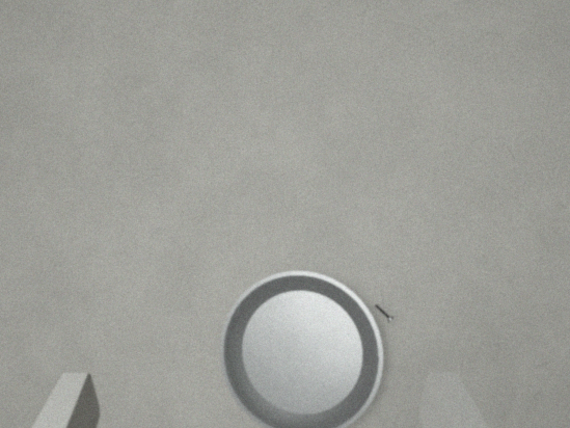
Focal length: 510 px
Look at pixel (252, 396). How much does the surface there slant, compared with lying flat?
32°.

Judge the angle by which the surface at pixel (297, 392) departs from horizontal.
0°.

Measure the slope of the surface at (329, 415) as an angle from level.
30°.

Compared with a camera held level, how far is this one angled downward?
76°.

